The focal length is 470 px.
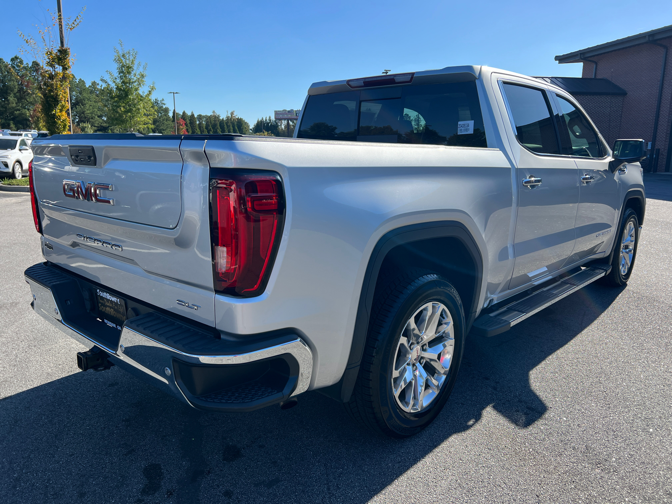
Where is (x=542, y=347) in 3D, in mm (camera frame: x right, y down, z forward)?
(1704, 792, 3875)

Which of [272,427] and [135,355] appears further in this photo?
[272,427]

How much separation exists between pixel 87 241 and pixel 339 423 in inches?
68.1

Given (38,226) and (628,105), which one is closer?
(38,226)

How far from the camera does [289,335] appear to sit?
6.14ft

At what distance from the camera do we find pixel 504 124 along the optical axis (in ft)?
10.3

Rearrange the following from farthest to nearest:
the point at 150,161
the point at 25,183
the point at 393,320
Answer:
the point at 25,183
the point at 393,320
the point at 150,161

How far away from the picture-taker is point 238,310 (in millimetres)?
1745

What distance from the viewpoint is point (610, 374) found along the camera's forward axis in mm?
3404

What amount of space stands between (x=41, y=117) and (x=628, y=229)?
19210 millimetres

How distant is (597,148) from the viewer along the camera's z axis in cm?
431

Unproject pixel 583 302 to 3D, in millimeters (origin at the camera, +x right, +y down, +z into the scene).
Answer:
(2658, 543, 5039)

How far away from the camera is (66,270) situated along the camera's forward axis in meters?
2.73

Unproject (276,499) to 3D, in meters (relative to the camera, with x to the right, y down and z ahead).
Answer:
(-0.27, 1.14, 2.16)

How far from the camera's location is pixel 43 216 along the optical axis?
9.25 ft

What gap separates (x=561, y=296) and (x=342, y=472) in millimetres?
2227

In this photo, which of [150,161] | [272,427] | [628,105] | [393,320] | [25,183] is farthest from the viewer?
[628,105]

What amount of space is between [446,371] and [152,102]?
43.6 m

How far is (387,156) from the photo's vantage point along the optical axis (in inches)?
86.7

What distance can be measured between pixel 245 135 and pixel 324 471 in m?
1.68

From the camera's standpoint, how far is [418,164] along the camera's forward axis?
2.35 m

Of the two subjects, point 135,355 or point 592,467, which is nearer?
point 135,355

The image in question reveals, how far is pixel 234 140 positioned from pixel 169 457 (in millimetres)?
1715
